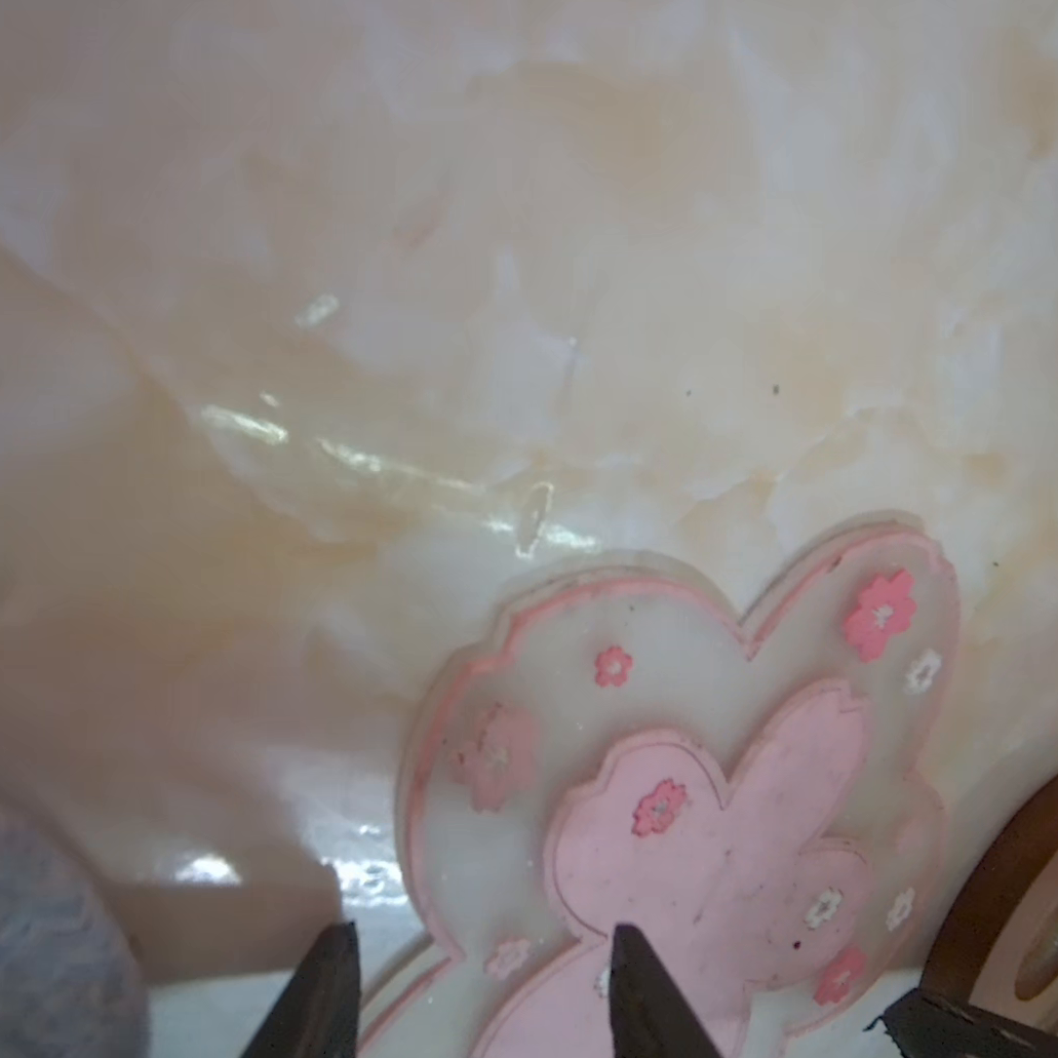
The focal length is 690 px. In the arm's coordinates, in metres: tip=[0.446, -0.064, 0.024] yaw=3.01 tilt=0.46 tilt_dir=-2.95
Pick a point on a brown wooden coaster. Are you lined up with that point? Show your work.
Brown wooden coaster: at (1041, 925)
Spot straight below the gripper: (444, 898)
Error right in the picture ≈ 0.182 m
Error up in the picture ≈ -0.077 m
Picture right, in the arm's axes = (cos(yaw), sin(yaw)) = (cos(3.01), sin(3.01)) = (-0.991, 0.131)
Picture up, in the arm's axes = (-sin(yaw), cos(yaw)) = (-0.131, -0.991)
Move = error right · picture right + error up · picture up = 0.182 · (-0.991, 0.131) + (-0.077) · (-0.131, -0.991) = (-0.170, 0.100) m
Target = tip + move = (0.446, -0.064) + (-0.170, 0.100) = (0.276, 0.036) m
Length of the move = √((-0.170)² + 0.100²) = 0.197 m
Lined up (within 0.02 m)? 0.197 ≥ 0.02, so no
